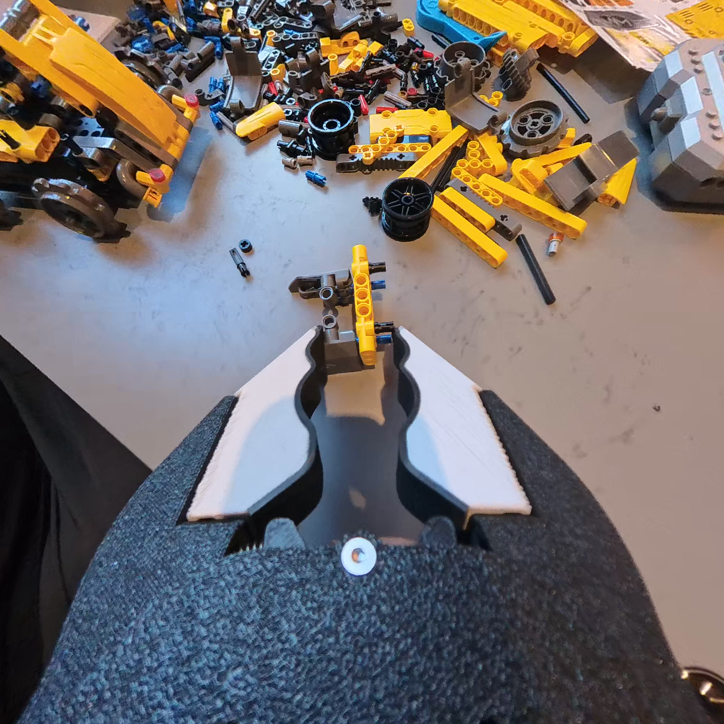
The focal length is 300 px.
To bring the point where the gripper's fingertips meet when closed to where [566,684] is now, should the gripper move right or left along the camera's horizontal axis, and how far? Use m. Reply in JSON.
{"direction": "right", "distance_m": 0.027}

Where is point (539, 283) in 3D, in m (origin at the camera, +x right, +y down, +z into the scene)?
(0.102, -0.045, 0.175)

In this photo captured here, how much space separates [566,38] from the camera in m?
0.218

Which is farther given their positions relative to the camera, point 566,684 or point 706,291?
point 706,291

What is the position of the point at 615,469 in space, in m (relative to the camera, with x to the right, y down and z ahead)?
(0.122, 0.052, 0.146)

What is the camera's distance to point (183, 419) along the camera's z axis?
16.5cm

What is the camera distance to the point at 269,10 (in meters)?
0.259

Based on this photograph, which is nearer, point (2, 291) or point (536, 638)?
point (536, 638)

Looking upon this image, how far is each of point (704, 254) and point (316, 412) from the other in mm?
242

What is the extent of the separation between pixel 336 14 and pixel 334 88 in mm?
78

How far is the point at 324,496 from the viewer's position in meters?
0.150

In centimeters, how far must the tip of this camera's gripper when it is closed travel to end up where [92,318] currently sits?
16.8

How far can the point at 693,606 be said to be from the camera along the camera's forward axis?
128 mm

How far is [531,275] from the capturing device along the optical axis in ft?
0.590

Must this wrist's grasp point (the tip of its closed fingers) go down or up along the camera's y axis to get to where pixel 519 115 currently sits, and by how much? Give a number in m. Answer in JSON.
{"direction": "up", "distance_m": 0.150}

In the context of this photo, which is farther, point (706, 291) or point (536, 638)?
point (706, 291)

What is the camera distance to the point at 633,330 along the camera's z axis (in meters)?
0.166

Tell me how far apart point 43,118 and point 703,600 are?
42.2cm

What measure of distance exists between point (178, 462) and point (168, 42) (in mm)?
364

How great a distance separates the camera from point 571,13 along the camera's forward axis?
22.0cm

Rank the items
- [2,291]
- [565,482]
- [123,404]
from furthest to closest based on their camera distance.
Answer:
[2,291] > [123,404] > [565,482]

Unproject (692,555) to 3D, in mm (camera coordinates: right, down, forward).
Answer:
(146, 85, 134)

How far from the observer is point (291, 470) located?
7.1 cm

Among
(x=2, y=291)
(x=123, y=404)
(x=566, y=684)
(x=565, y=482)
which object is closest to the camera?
(x=566, y=684)

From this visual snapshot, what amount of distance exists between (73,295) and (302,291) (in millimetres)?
148

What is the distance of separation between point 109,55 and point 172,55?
127 millimetres

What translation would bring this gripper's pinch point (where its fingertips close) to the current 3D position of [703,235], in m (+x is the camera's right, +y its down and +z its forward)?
(0.204, -0.062, 0.029)
